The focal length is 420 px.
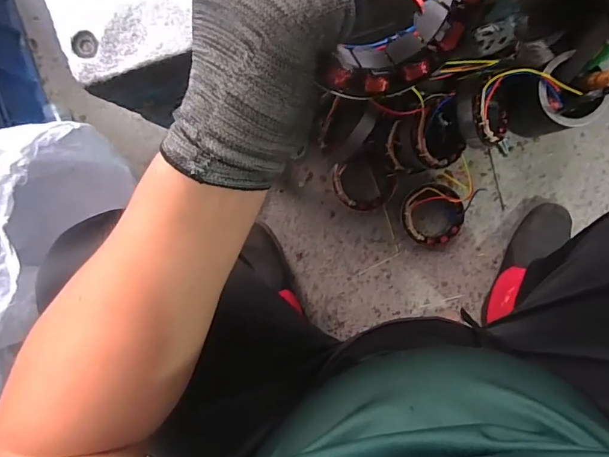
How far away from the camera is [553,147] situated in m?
0.777

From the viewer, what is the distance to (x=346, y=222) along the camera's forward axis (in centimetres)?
80.4

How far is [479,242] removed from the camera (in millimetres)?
788

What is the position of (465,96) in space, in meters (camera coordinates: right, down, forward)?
(0.257, -0.209, 0.654)

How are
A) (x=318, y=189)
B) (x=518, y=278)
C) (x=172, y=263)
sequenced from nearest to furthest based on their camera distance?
(x=172, y=263) < (x=518, y=278) < (x=318, y=189)

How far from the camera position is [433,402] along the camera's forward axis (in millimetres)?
307

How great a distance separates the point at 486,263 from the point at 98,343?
0.717 meters

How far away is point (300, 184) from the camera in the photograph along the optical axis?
2.634 ft

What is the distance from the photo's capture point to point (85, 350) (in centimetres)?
25.9

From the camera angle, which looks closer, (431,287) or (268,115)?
(268,115)

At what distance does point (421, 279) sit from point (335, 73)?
2.063 feet

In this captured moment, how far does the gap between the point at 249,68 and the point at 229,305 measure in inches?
11.28

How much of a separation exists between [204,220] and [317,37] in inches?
4.52

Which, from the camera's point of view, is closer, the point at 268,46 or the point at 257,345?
the point at 268,46

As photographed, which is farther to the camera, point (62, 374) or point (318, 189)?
point (318, 189)

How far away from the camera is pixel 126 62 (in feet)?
1.221

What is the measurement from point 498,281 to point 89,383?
27.08 inches

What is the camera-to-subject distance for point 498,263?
79.4cm

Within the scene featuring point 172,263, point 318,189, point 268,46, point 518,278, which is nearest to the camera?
point 268,46

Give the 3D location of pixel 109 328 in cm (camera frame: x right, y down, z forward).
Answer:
(-11.4, 5.9, 25.8)

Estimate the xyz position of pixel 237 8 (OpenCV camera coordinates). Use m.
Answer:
(-0.029, -0.099, 0.194)

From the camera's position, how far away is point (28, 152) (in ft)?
1.556

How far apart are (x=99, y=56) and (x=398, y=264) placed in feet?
1.959
